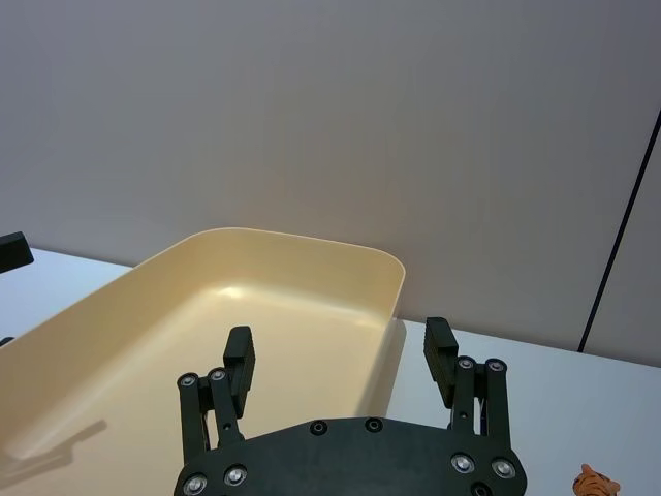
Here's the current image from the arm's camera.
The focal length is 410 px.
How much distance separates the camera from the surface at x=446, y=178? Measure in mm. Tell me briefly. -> From the lens, the surface at x=446, y=178 is about 396 mm away.
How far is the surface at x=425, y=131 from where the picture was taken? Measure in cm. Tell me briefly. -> From the lens, the surface at x=425, y=131 is about 38.2 cm away.
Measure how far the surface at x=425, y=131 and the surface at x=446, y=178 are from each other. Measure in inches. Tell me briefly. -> Taking depth into account, the surface at x=425, y=131 and the surface at x=446, y=178 are 2.0 in apart.
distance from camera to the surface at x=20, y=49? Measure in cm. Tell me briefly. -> In camera coordinates, the surface at x=20, y=49 has a depth of 45.0 cm.
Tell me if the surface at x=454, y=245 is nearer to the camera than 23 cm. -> no
